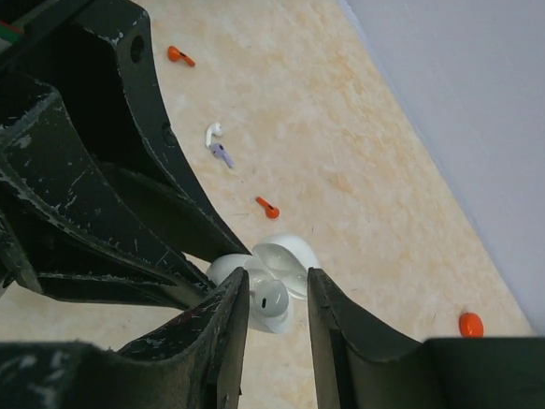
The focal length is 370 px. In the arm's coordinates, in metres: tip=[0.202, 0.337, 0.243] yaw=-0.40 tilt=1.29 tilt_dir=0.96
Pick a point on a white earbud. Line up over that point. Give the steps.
White earbud: at (215, 129)
Where the gripper would land: (133, 319)
Error right in the picture ≈ 0.055 m
Error up in the picture ≈ 0.209 m
Picture right, in the arm's axes = (cos(yaw), sin(yaw)) = (cos(-0.40), sin(-0.40)) = (0.921, -0.389)
Picture up, in the arm's axes = (-sin(yaw), cos(yaw)) = (0.389, 0.921)
Move = error right × picture right + error up × picture up = 0.055 × (0.921, -0.389) + 0.209 × (0.389, 0.921) = (0.132, 0.171) m
Target = tip + move = (0.202, 0.337) + (0.132, 0.171) = (0.334, 0.508) m
Length of the move = √(0.132² + 0.171²) = 0.216 m
Already lined up (within 0.02 m)? 0.216 ≥ 0.02, so no
